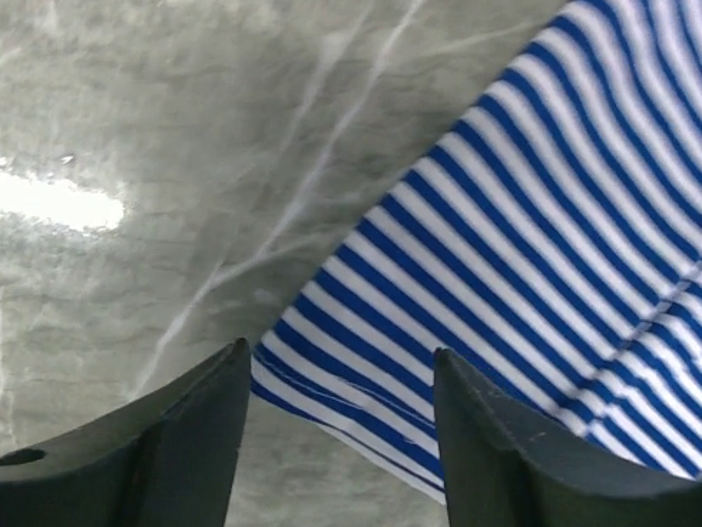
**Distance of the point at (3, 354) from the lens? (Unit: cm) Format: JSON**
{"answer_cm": 16.0}

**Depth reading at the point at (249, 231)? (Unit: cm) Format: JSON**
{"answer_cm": 16.4}

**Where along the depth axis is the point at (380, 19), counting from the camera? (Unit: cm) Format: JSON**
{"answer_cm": 15.3}

